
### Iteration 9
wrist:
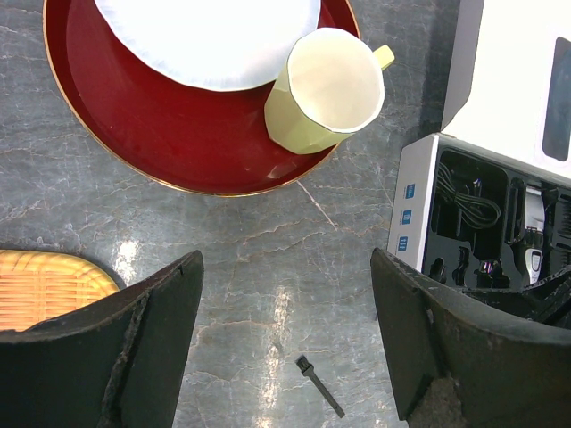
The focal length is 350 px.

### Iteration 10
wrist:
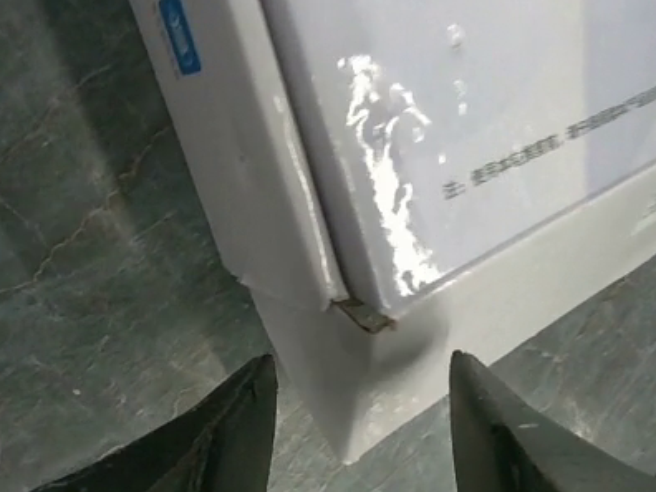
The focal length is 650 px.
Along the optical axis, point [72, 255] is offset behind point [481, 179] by 24 mm.
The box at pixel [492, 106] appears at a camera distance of 143 mm.
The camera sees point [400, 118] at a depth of 131 mm.
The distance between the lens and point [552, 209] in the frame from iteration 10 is 151 mm.
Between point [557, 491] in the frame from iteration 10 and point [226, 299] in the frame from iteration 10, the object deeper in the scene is point [226, 299] in the frame from iteration 10.
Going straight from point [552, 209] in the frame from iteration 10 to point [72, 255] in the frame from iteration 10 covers 117 mm.
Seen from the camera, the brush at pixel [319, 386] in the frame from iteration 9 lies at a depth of 363 mm.
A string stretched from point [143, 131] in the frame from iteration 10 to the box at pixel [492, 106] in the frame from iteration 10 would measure 87 mm.
